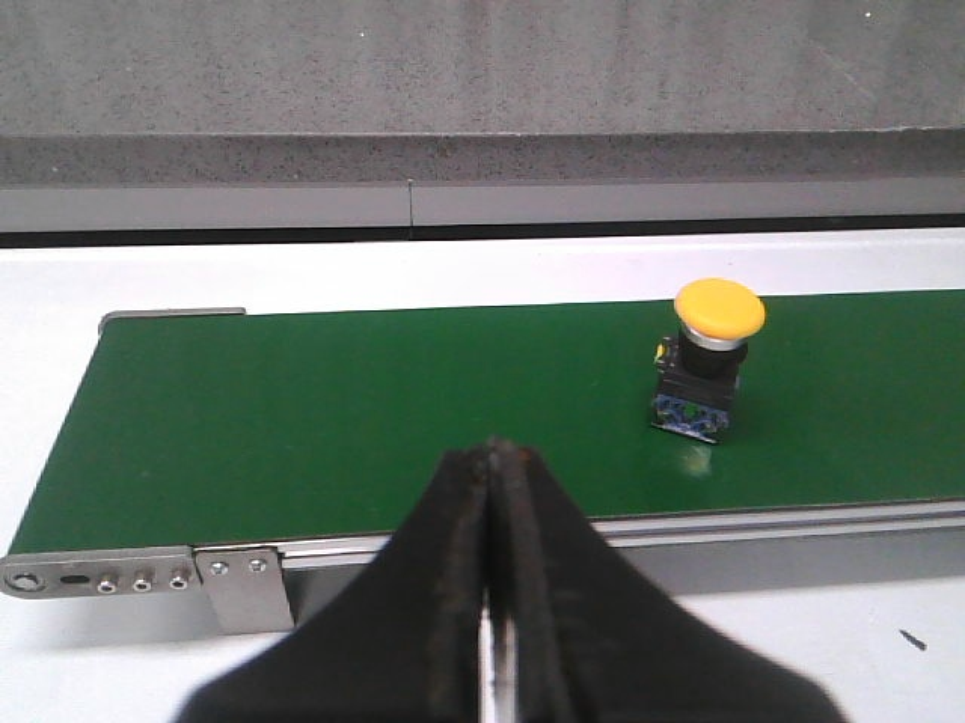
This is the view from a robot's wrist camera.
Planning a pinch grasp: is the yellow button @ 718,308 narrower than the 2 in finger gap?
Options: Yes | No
Yes
